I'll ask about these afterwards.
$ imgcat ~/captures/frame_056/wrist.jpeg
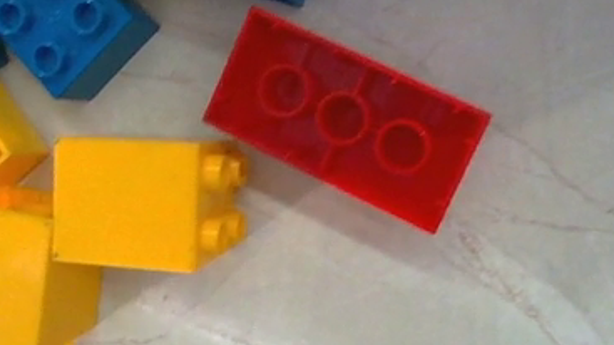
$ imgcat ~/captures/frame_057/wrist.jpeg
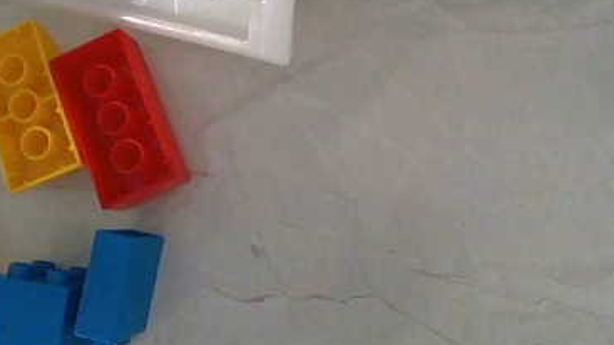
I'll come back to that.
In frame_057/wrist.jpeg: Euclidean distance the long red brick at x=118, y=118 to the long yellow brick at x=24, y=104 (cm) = 4.1
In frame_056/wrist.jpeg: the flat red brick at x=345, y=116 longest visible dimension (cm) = 6.3
